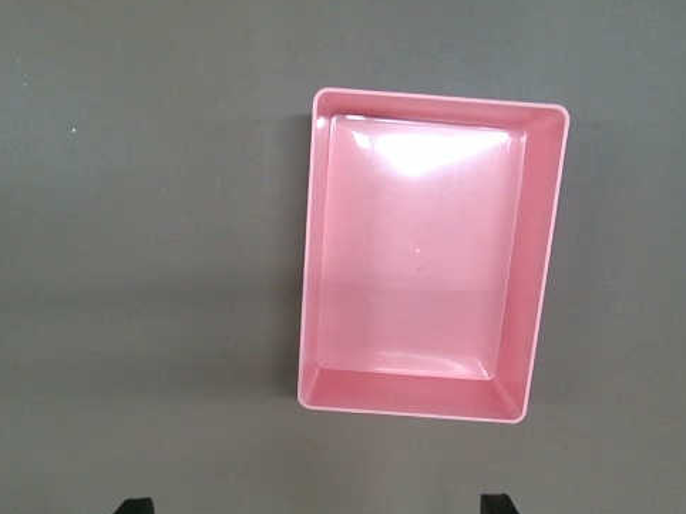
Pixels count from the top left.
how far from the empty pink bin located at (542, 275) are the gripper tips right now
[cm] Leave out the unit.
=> 44.9
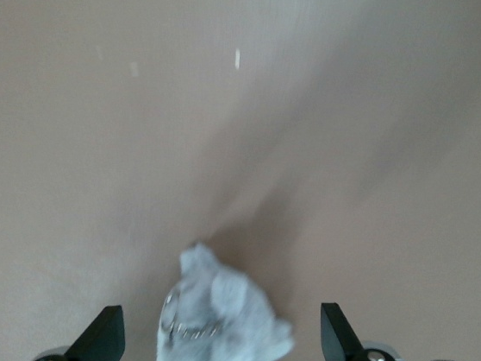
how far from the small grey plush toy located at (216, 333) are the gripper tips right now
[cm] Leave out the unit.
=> 5.2
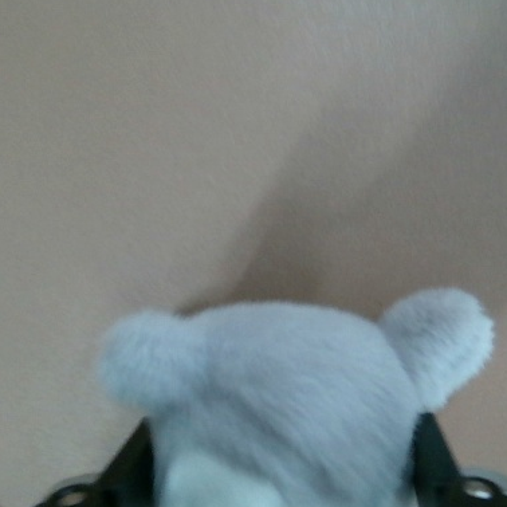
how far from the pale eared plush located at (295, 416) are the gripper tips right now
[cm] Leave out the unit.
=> 3.8
